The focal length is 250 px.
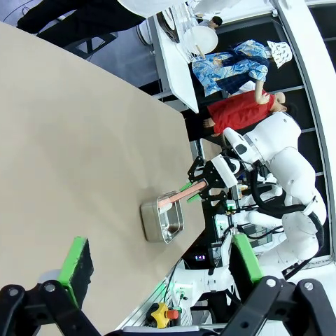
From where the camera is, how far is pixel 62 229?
38.5 cm

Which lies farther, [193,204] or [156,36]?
[156,36]

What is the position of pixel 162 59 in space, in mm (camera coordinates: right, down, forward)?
(-24, -561, 1240)

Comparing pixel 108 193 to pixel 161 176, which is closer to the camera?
pixel 108 193

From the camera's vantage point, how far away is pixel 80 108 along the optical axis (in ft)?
1.63

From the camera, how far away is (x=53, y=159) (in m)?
0.40

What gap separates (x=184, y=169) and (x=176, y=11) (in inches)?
46.51

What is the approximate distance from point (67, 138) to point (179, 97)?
3.199 ft

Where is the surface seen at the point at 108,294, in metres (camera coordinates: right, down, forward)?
(-0.116, 0.251, 0.453)

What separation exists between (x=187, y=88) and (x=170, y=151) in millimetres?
757

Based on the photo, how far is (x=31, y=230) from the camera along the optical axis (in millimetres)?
327

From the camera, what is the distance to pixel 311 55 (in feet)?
11.05

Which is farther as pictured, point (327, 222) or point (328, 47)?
point (327, 222)

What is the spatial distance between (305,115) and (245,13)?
6.898ft

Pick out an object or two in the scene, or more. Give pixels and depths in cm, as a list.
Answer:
- round white plate (200, 39): 160.2 cm

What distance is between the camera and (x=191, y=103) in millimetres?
1574

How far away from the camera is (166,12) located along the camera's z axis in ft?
4.47

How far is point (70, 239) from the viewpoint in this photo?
39.8 cm
